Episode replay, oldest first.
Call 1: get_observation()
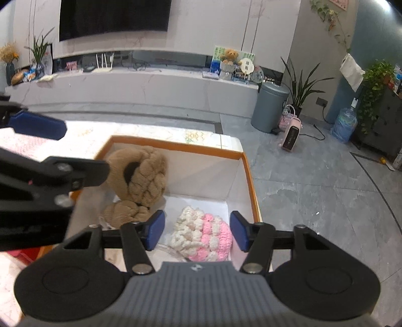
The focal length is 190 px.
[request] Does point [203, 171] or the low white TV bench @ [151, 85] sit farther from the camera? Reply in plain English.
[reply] The low white TV bench @ [151, 85] is the farther one.
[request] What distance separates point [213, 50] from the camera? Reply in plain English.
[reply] 146.0 cm, roughly.
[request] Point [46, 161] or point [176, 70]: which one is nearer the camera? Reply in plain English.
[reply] Point [46, 161], it seems.
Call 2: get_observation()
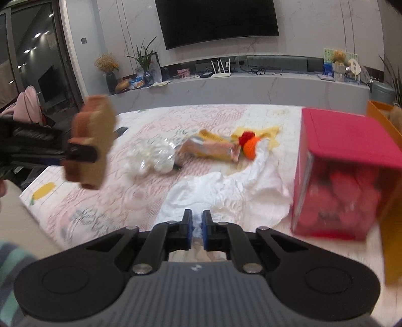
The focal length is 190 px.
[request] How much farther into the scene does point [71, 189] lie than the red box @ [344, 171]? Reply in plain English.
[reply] The gap is 22.7 cm.
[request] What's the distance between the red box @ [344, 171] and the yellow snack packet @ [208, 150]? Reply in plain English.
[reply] Close to 22.5 cm.
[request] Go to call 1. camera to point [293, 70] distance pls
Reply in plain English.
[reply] 147.4 cm, roughly.
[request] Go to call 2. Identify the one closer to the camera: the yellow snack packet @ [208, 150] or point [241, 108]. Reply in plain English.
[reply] The closer one is the yellow snack packet @ [208, 150].
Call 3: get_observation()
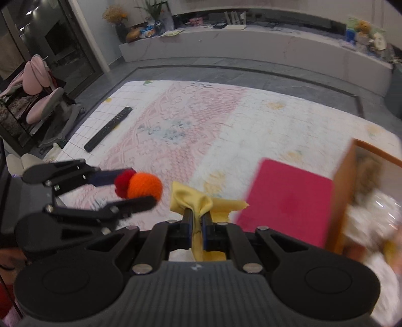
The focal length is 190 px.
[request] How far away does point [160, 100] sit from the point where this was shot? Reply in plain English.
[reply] Looks like 61.3 cm.
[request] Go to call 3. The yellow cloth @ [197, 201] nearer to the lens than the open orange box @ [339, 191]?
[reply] Yes
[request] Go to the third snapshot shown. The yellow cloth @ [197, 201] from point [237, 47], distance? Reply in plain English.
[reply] About 173.3 cm, straight-line.
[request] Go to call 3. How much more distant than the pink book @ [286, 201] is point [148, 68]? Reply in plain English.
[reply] Around 162.2 cm deeper.
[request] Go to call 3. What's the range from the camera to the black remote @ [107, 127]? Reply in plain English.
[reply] Its depth is about 58.5 cm.
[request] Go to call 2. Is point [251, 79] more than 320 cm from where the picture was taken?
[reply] No
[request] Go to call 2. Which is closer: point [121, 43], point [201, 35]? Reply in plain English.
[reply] Point [201, 35] is closest.
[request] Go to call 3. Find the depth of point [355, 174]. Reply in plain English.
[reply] Roughly 21.3 cm from the viewpoint.
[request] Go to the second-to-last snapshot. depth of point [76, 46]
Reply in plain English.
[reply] About 173.7 cm from the camera.
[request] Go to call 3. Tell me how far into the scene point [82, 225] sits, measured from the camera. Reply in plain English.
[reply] It's about 12.3 cm away.
